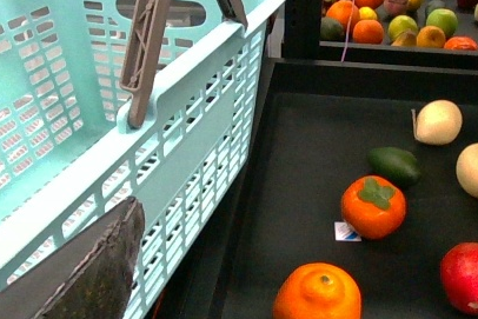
Compute the up-down displacement of the orange at column 318, row 300 from the gripper's pointing axis in the end effector's frame.
Answer:
down 0.314 m
What is the depth gap between the gripper fingertips and the orange at column 318, row 300, along the approach direction only?
Answer:
0.229 m
